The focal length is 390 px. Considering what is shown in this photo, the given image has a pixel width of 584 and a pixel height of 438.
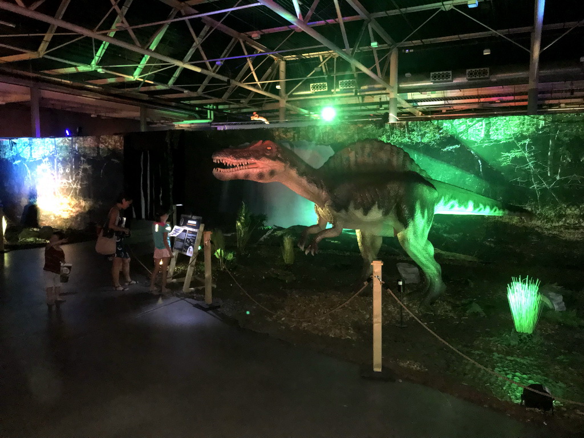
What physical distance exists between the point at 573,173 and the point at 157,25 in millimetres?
8933

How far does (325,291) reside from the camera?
233 inches

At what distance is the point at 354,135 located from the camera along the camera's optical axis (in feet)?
24.0

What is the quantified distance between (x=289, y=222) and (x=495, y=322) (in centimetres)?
472

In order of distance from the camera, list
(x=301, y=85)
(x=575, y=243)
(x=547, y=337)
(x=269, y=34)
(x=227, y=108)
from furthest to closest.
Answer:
(x=227, y=108) > (x=301, y=85) > (x=269, y=34) > (x=575, y=243) > (x=547, y=337)

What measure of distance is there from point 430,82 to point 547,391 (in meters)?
8.89

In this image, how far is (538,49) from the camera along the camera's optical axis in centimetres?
739

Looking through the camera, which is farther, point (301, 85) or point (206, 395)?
point (301, 85)

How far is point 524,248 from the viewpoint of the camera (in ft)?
20.2

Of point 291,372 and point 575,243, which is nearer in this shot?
point 291,372

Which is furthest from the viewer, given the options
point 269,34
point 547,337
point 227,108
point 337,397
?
point 227,108

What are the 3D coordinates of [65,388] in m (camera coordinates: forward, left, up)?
(3.26, 1.91, -1.43)

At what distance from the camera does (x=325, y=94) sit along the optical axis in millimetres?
12320

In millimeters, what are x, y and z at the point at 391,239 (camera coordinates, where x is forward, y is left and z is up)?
(7523, -1935, -405)

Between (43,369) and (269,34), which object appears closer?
(43,369)

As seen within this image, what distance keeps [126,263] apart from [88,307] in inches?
48.7

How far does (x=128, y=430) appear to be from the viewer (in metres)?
2.71

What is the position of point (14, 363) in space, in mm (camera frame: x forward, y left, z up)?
(3707, 2658, -1385)

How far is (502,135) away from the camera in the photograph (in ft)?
20.1

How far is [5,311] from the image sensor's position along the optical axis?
16.8 feet

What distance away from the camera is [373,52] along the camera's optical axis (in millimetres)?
9461

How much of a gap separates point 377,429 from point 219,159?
327 cm

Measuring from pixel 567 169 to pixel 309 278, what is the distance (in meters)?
4.29
